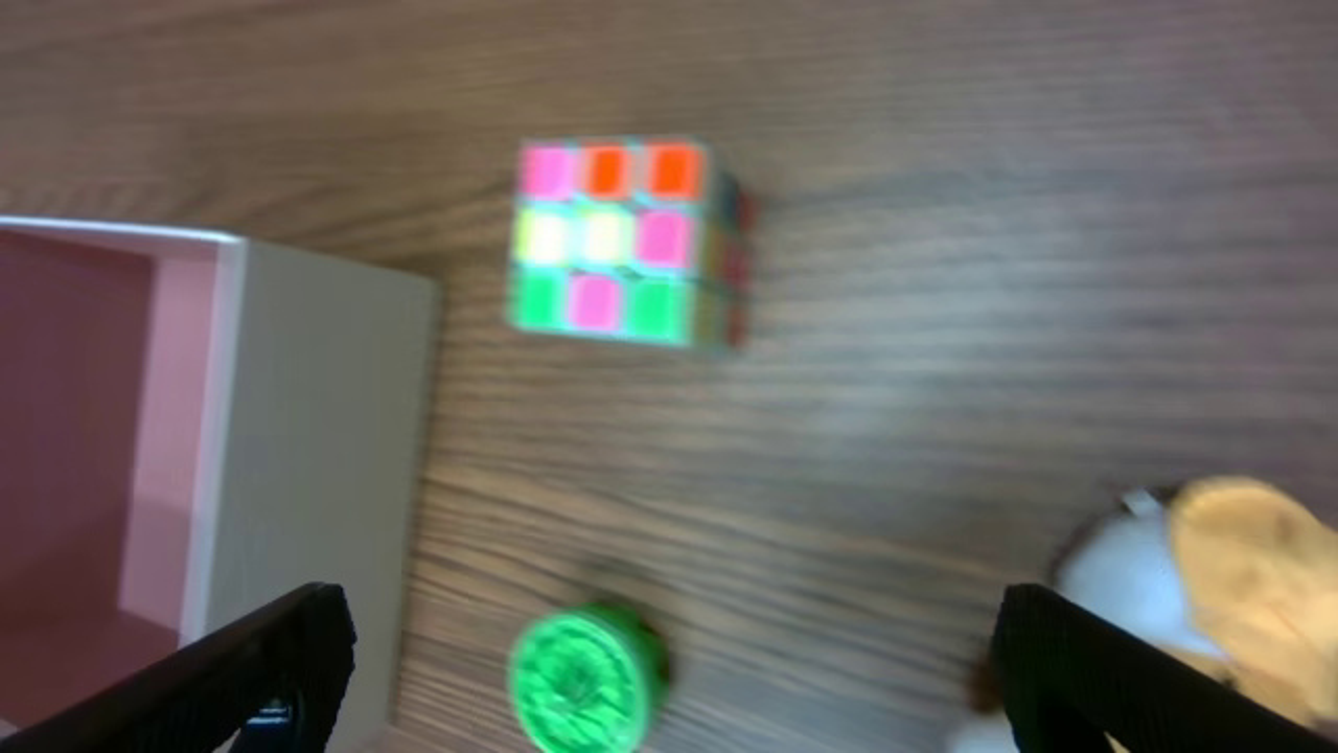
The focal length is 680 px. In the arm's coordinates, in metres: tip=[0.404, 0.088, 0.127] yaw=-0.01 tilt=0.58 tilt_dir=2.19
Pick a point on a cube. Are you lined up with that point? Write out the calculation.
Cube: pixel (630, 247)
Going straight down, the gripper lands at: (812, 492)
Error right in the image ≈ -0.042 m
Error up in the image ≈ 0.073 m
Image right, in the arm's axes = (cos(yaw), sin(yaw)) = (cos(-0.01), sin(-0.01)) = (1.000, -0.010)
Image up, in the arm's axes = (-sin(yaw), cos(yaw)) = (0.010, 1.000)
Move = error right · image right + error up · image up = -0.042 · (1.000, -0.010) + 0.073 · (0.010, 1.000) = (-0.041, 0.073) m
Target = tip + move = (0.404, 0.088) + (-0.041, 0.073) = (0.363, 0.161) m
Distance to move = √((-0.041)² + 0.073²) = 0.084 m
Lined up (within 0.02 m)? 0.084 ≥ 0.02, so no
